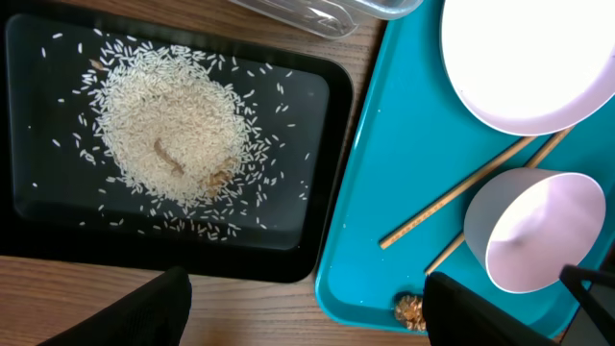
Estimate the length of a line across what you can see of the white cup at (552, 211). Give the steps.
Actual span ≈ 12.4 cm
Edge pixels: (479, 260), (596, 182)
Span in the image = √((596 − 479)² + (260 − 182)²) = 141 px
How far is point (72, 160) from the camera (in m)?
0.257
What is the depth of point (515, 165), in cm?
30.6
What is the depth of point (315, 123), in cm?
27.2
